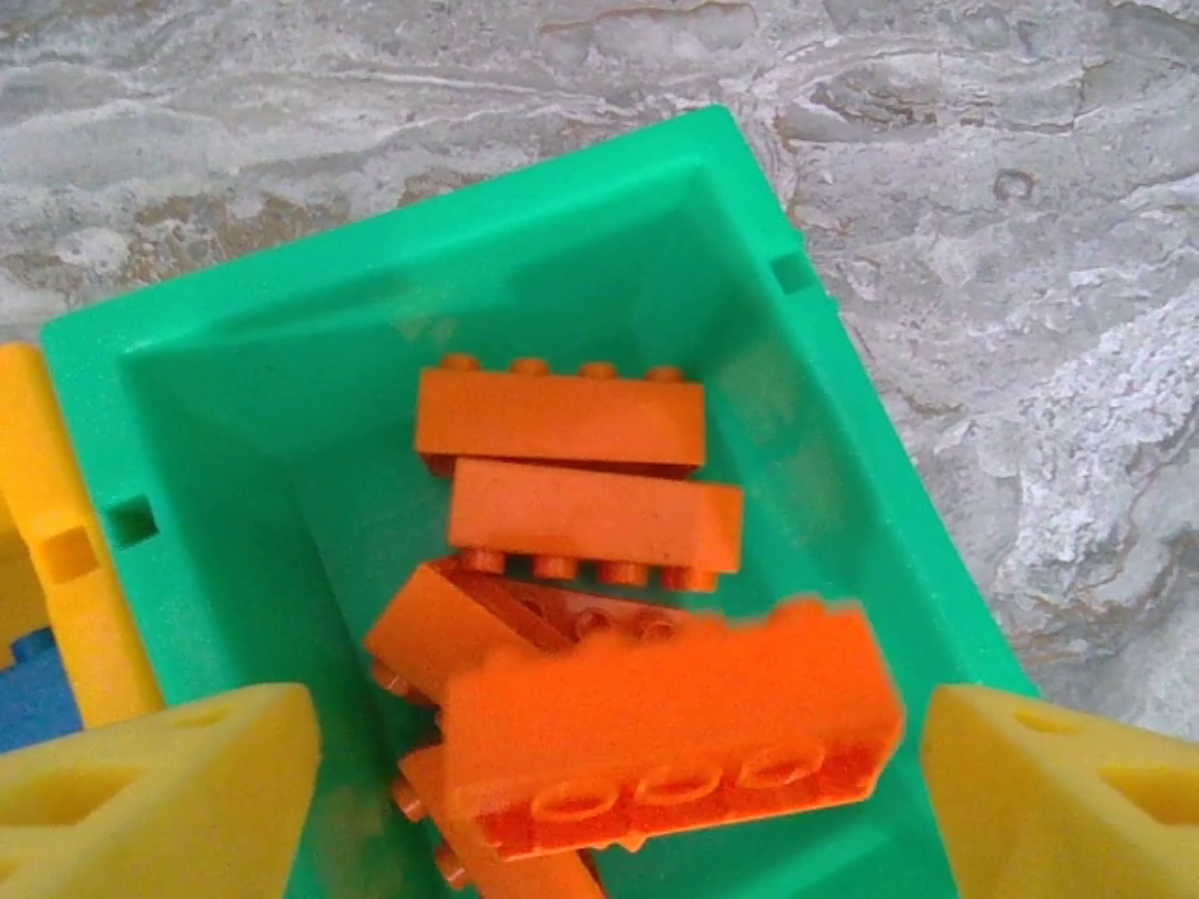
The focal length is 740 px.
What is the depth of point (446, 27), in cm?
21.7
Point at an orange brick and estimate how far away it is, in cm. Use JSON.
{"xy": [596, 420], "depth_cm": 16.3}
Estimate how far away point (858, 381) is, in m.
0.125
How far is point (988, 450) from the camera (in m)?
0.211
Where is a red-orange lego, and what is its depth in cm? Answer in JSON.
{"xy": [622, 740], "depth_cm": 9.0}
